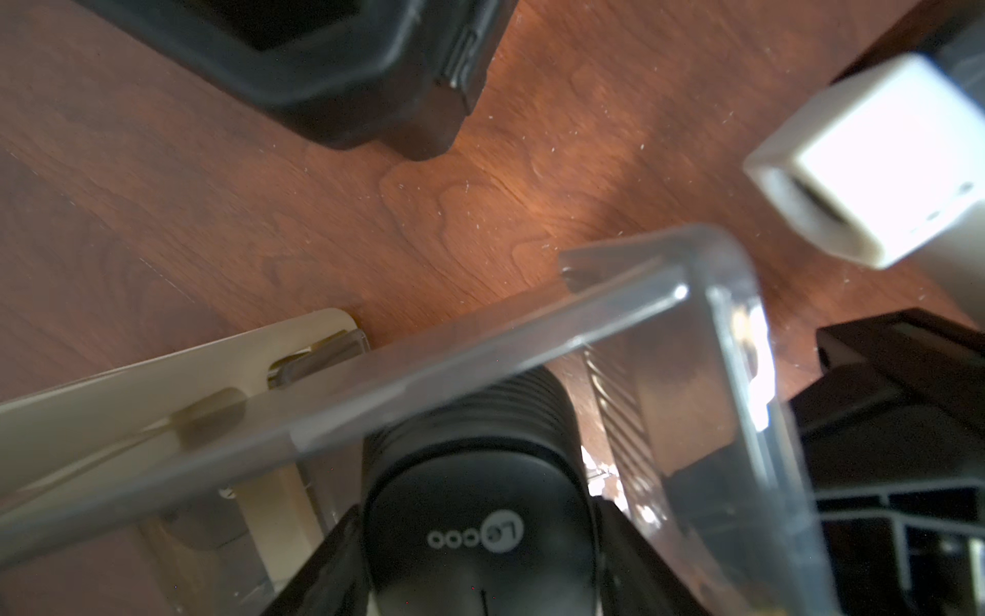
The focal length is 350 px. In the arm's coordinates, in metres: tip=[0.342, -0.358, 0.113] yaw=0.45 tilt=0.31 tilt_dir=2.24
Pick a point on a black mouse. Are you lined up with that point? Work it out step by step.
Black mouse: at (473, 565)
Spot straight below the gripper: (485, 513)
Offset right in the image ≈ -0.002 m
Offset up in the image ≈ -0.001 m
Image right, in the arm's axes = (cos(yaw), sin(yaw)) = (cos(0.45), sin(0.45)) = (0.900, 0.435)
Image up, in the arm's axes = (-sin(yaw), cos(yaw)) = (-0.435, 0.900)
Move = offset right · image right + offset up · image up = -0.002 · (0.900, 0.435) + (-0.001) · (-0.435, 0.900) = (-0.001, -0.002) m
New position = tip + move = (0.342, -0.358) + (-0.001, -0.002) = (0.341, -0.360) m
Length of the move = √((-0.001)² + (-0.002)²) = 0.002 m
Lined up (within 0.02 m)? 0.002 < 0.02, so yes
